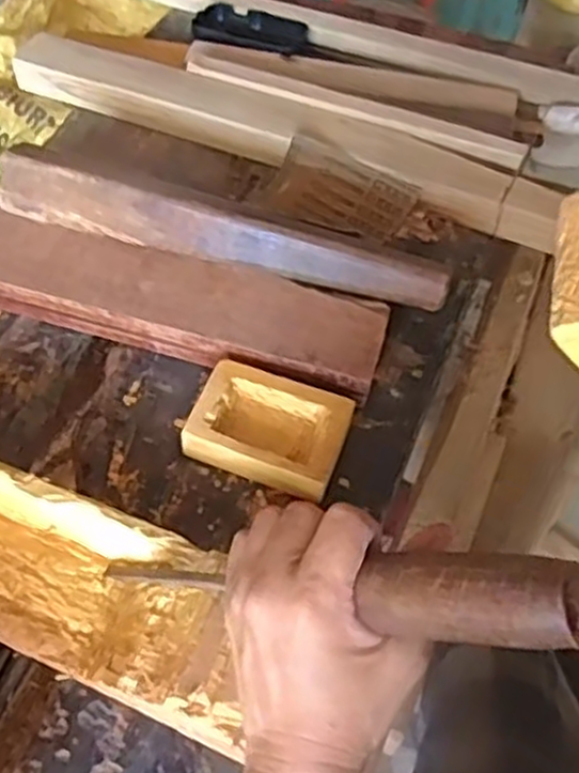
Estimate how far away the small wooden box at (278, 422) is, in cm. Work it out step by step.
Edges: (193, 405), (340, 454)
True size ≈ 9.8 cm
Apparent size = √((340 - 193)² + (454 - 405)²) = 155 px
Focal length ≈ 810 px
Depth = focal length · true size / apparent size = 810 · 9.8 / 155 = 51.2 cm
